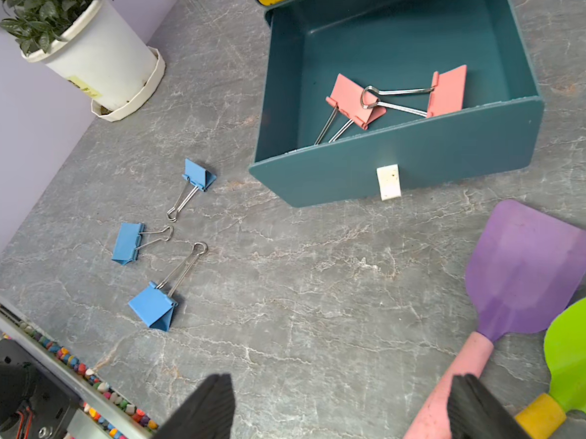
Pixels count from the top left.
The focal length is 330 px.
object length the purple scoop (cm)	10
